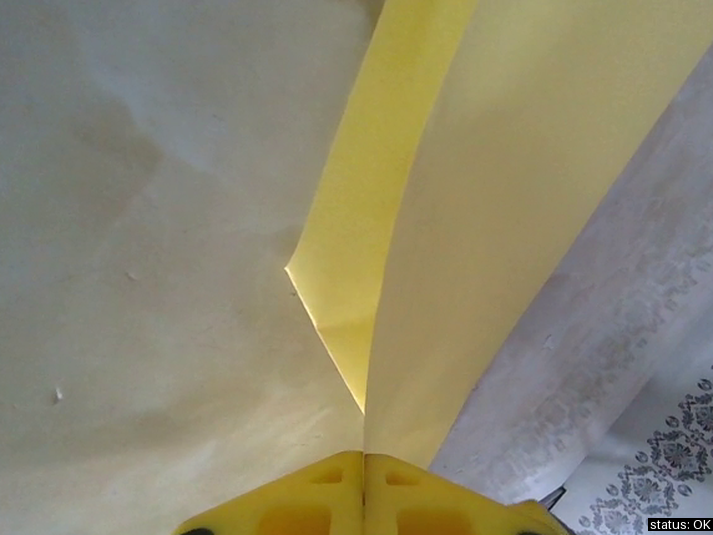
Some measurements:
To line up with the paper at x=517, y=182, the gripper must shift right.
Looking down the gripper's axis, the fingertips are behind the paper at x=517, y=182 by 4.4 cm.
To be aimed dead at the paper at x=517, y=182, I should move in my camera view up.
